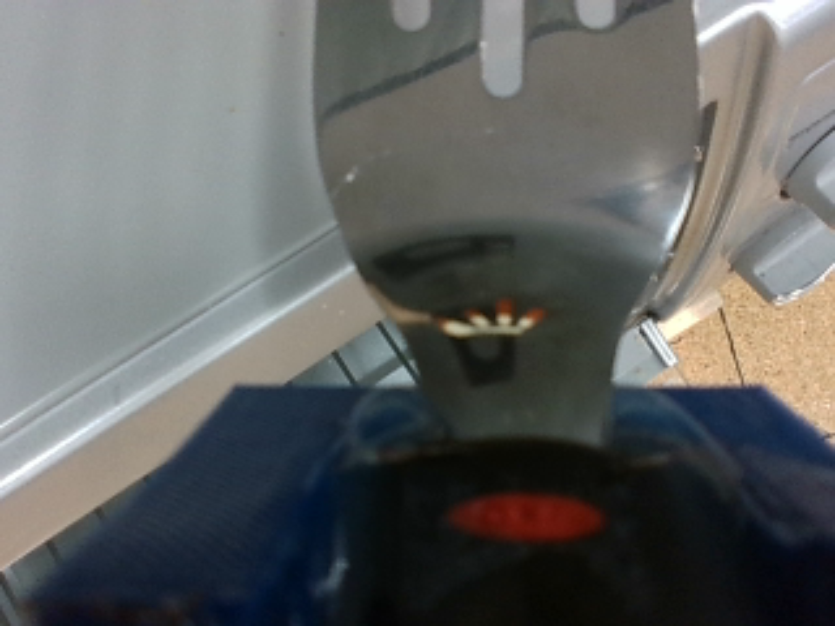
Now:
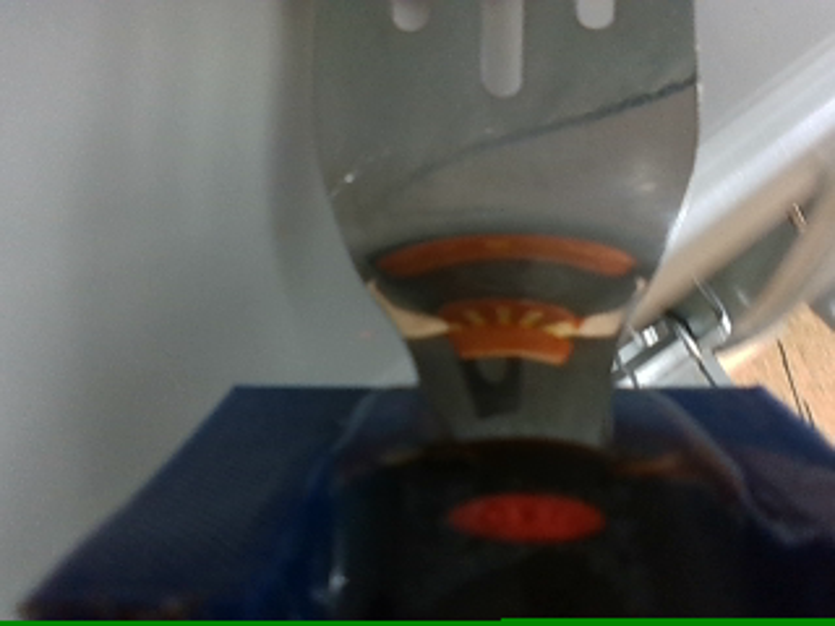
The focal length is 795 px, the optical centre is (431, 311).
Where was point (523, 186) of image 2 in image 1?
moved
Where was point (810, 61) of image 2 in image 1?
out of view
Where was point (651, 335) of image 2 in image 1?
hidden
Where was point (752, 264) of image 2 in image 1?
hidden
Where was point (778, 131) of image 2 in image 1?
hidden
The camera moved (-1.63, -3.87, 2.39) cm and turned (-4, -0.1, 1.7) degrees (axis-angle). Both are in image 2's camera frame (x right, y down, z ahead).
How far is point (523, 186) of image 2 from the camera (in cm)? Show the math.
In image 1: it moved, so can't triangulate
Depth by eye ≈ 10.1 cm
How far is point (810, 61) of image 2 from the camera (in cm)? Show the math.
In image 1: out of view, so can't triangulate
Depth by eye ≈ 14.3 cm
